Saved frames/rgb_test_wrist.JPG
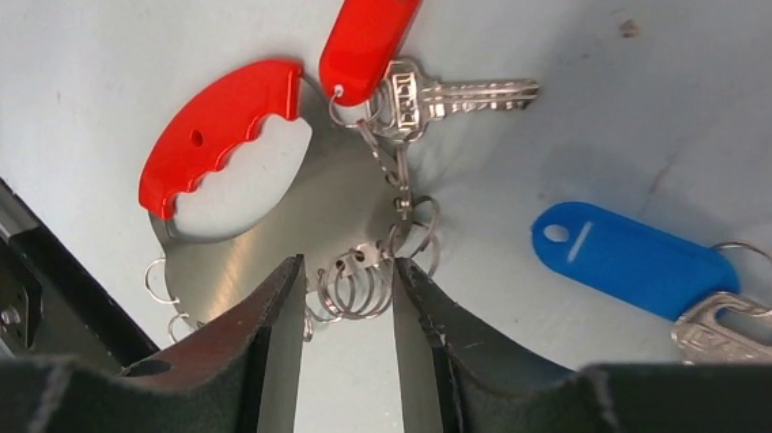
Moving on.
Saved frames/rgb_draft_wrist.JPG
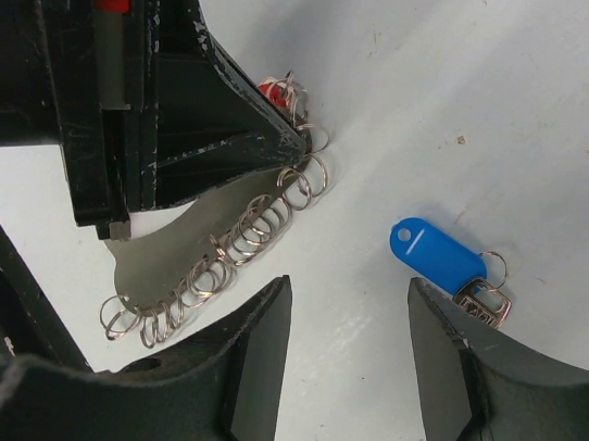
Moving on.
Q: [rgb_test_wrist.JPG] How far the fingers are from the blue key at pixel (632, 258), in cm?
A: 7.3 cm
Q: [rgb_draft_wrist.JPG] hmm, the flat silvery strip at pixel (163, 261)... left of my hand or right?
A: left
